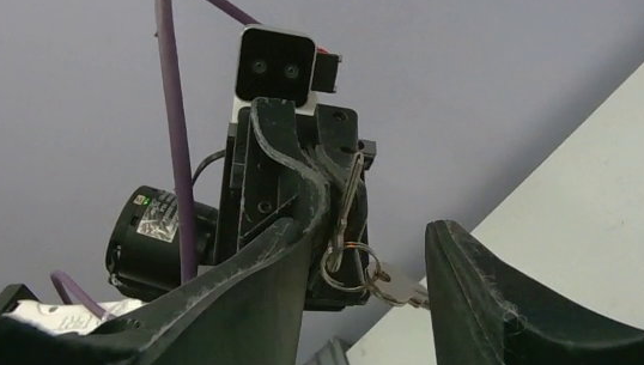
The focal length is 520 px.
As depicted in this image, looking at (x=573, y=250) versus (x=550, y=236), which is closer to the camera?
(x=573, y=250)

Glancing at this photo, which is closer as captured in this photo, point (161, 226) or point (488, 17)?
point (161, 226)

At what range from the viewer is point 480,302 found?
0.274ft

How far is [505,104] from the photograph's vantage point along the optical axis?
75.0 cm

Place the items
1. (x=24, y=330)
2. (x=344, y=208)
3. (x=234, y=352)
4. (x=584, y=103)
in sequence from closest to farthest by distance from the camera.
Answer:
(x=24, y=330)
(x=234, y=352)
(x=344, y=208)
(x=584, y=103)

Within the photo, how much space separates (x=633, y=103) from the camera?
2.239 feet

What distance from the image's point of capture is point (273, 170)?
0.803ft

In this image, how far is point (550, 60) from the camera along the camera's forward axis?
737mm

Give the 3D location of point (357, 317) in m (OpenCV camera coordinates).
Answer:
(0.058, 0.213, 0.827)

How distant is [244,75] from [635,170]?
1.746ft

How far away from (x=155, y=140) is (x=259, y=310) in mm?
629

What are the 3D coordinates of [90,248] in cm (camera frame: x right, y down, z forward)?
(-30.1, 8.6, 71.7)

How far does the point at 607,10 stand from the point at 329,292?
0.730 meters

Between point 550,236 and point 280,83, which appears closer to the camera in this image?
point 280,83

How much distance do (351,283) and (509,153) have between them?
2.102 feet

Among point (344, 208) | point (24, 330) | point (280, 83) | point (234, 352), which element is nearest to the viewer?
point (24, 330)

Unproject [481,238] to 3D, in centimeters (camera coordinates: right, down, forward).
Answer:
(23.2, 8.1, 73.6)

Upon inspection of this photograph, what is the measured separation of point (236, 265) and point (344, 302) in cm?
12.2

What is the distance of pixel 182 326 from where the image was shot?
0.075 metres

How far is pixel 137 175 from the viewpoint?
69.6 cm

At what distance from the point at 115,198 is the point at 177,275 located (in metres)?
0.431

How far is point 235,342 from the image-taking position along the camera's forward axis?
79mm

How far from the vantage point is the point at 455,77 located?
2.373ft
